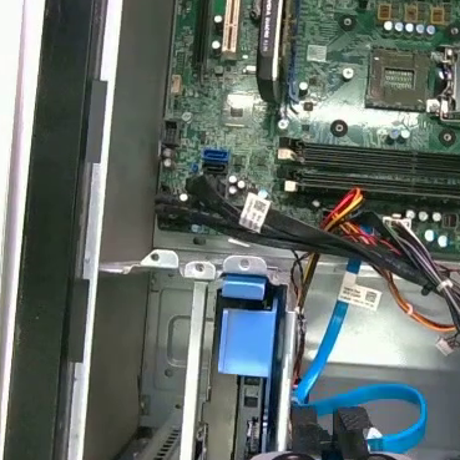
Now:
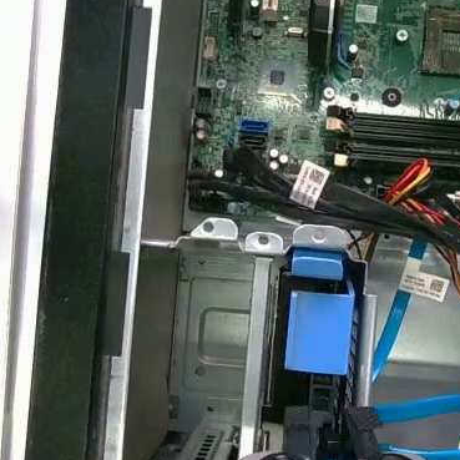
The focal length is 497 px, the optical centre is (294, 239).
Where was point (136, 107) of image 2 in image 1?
[94, 162]
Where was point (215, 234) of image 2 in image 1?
[160, 263]
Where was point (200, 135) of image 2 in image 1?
[167, 163]
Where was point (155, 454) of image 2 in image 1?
[125, 446]
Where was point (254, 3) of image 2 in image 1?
[216, 44]
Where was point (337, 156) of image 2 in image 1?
[287, 182]
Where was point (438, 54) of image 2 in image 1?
[380, 89]
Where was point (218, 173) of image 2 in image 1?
[183, 197]
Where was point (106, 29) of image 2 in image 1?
[69, 101]
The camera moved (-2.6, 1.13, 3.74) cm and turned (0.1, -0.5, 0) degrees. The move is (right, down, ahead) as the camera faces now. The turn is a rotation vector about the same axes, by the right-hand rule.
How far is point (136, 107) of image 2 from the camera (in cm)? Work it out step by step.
Same point in image 1: (94, 162)
Lens distortion: small
With the camera's turn undone = (94, 162) rotated by (-0.1, 0.5, 0) degrees = (99, 163)
Parallax in y = 163 - 107 = 56 px
Pixels from centre = 163 - 239 = -76 px
Depth = (focal length * move down - pixels from centre * move ahead) / parallax = (497 * 1.13 - (-76) * 3.74) / 56 = (561.61 - (-284.24)) / 56 = 845.85 / 56 = 15.1 cm
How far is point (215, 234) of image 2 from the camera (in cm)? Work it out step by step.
Same point in image 1: (160, 263)
Lens distortion: small
With the camera's turn undone = (160, 263) rotated by (-0.1, 0.5, 0) degrees = (165, 264)
Parallax in x = 165 - 215 = -50 px
Pixels from centre = 165 - 294 = -129 px
Depth = (focal length * move right - pixels from centre * move ahead) / parallax = (497 * (-2.6) - (-129) * 3.74) / (-50) = (-1292.2 - (-482.46)) / (-50) = -809.74 / (-50) = 16.2 cm
